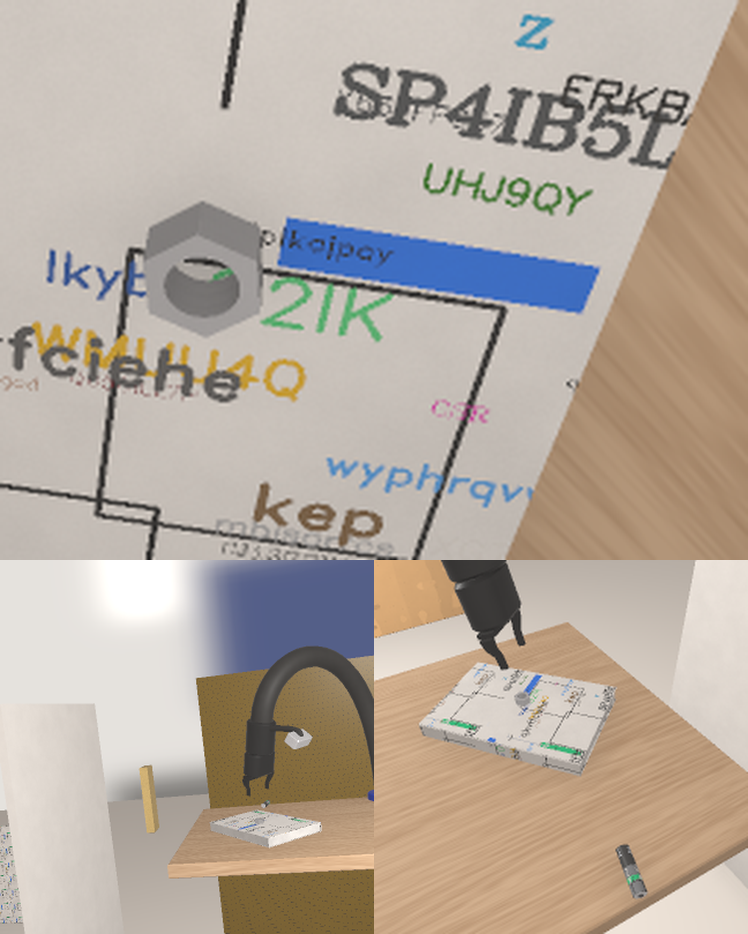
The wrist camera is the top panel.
Input: Camera distance of pixel (130, 354)? Answer in cm. Roughly is fine.
Output: Looks like 25 centimetres.
Input: Camera distance of the nut at pixel (194, 293)? Answer in cm. Roughly is fine.
Output: Looks like 24 centimetres.
Input: Camera distance of pixel (360, 235)? Answer in cm. Roughly is fine.
Output: Looks like 24 centimetres.
Input: Camera distance of the book at pixel (229, 4)? Answer in cm. Roughly is fine.
Output: Looks like 21 centimetres.
Input: Camera distance of pixel (205, 299)? Answer in cm. Roughly is fine.
Output: Looks like 24 centimetres.
Input: Camera distance of pixel (711, 197)? Answer in cm. Roughly is fine.
Output: Looks like 26 centimetres.
Input: Who is nearer to the camera, pixel (737, 380) or pixel (617, 138)?
Output: Going with pixel (617, 138).
